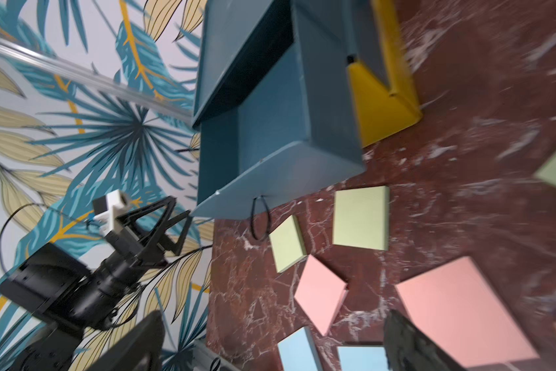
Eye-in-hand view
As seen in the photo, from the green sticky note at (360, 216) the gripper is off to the left.
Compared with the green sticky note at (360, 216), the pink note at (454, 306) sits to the right in the photo.
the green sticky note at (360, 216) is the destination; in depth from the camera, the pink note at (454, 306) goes farther
